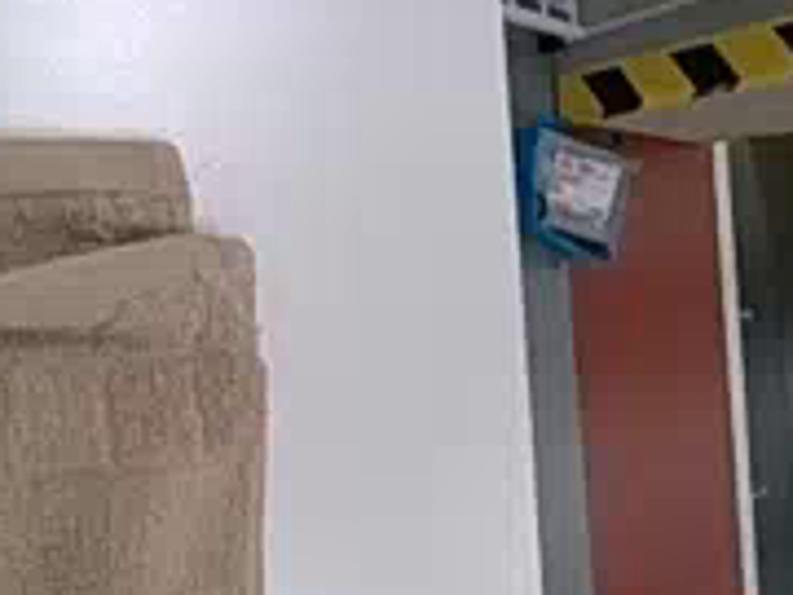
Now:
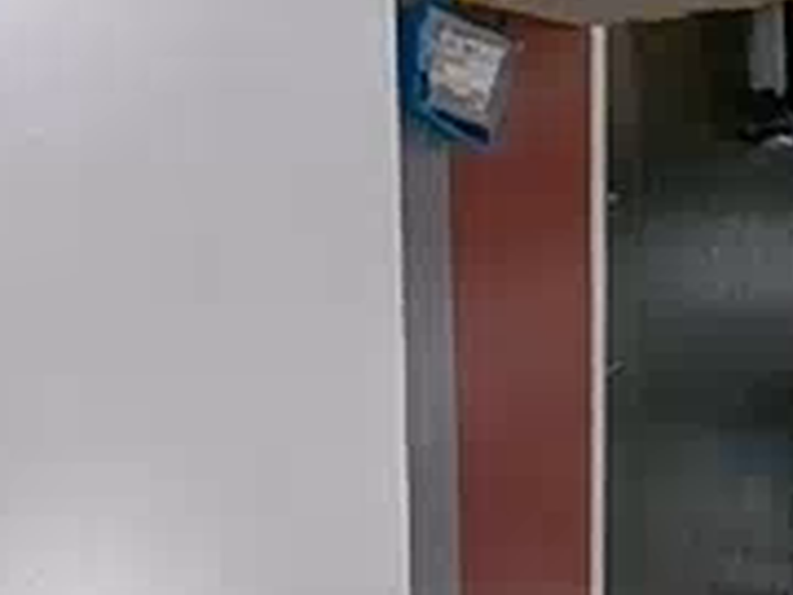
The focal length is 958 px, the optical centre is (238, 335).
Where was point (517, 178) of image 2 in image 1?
[643, 296]
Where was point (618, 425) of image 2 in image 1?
[771, 555]
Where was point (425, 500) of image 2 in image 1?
out of view
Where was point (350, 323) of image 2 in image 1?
[474, 400]
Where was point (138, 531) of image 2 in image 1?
[278, 583]
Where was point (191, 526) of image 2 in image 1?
[327, 584]
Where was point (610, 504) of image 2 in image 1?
out of view
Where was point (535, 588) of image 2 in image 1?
out of view
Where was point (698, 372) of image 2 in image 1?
out of view
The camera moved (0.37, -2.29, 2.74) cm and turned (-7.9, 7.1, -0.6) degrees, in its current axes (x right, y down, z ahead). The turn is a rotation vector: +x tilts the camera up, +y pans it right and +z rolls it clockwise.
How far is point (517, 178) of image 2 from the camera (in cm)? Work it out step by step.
Same point in image 1: (643, 296)
Lens distortion: small
Without the rotation = (643, 296) rotated by (7.9, -7.1, 0.6) degrees = (515, 170)
Shift in y = 170 - 178 = -8 px, too small to triangulate
Depth ≈ 240.7 cm
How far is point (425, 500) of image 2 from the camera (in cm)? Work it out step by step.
Same point in image 1: out of view, so can't triangulate
Depth ≈ 211.9 cm
